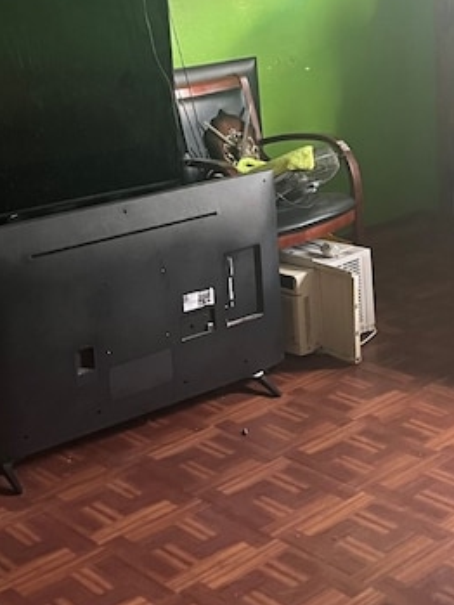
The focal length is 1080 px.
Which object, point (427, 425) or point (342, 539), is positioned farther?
point (427, 425)

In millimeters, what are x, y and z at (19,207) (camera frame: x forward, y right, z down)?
(3182, -607, -282)

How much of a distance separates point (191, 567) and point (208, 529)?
0.16 m

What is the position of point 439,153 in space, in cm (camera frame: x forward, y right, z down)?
(506, 101, -71)

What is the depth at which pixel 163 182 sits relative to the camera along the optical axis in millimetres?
3481

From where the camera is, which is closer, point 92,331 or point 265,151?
point 92,331

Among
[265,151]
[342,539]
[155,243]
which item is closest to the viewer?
[342,539]

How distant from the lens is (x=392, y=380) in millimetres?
3486

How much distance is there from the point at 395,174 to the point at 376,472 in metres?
2.30

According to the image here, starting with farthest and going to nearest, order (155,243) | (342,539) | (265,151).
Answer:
(265,151) → (155,243) → (342,539)

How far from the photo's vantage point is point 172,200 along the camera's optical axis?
3123 millimetres

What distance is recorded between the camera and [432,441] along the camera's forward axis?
121 inches

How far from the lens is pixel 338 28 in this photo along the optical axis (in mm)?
4540

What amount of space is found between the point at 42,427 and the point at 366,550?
95 centimetres

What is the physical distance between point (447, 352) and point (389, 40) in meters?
1.74

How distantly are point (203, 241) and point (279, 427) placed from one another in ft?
1.92

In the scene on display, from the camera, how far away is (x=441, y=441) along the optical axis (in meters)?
3.08

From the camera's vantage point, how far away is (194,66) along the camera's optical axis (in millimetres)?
3933

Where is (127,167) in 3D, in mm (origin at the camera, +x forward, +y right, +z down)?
(3408, -316, -429)

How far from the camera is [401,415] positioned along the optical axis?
3.25 m

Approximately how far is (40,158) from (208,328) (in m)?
0.72

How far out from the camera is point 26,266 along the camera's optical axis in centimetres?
286

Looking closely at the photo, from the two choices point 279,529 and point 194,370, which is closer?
point 279,529
